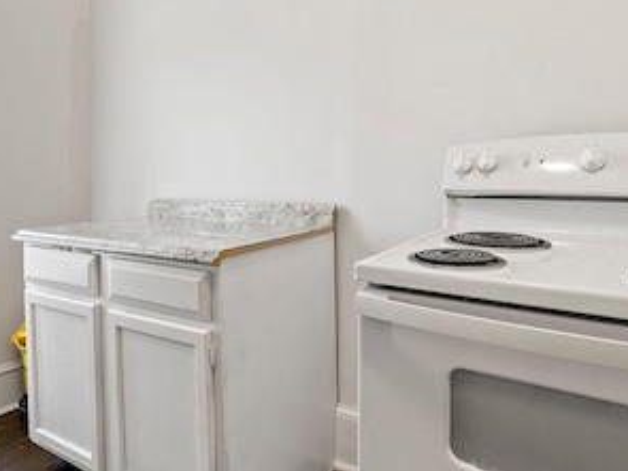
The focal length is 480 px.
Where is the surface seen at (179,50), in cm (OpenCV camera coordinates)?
(-58, -82, 200)

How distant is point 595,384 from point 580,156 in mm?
669

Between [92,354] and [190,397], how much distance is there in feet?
1.31

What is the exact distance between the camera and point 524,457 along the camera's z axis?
29.6 inches

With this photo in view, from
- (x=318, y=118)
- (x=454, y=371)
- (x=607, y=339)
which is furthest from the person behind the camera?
(x=318, y=118)

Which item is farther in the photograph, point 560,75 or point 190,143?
point 190,143

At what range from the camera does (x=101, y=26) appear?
7.42ft

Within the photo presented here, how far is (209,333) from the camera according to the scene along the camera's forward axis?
1.23m

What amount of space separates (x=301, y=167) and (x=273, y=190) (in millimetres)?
155

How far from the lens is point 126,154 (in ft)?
7.40

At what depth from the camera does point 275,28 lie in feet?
5.66

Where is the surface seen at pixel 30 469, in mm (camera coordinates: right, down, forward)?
(-990, 804, 1745)

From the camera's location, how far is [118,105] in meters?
2.25

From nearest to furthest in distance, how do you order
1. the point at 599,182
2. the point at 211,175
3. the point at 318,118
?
the point at 599,182
the point at 318,118
the point at 211,175

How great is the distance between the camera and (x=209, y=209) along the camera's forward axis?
194 cm

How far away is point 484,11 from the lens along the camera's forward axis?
137cm

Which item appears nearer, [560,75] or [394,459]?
[394,459]

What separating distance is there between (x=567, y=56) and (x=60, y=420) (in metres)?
1.91

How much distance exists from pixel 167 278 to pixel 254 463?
553mm

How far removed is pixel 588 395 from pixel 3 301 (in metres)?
2.28

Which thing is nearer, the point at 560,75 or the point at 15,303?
the point at 560,75

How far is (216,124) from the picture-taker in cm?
193

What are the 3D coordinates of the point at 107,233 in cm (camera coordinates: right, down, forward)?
(-68, -2, 158)
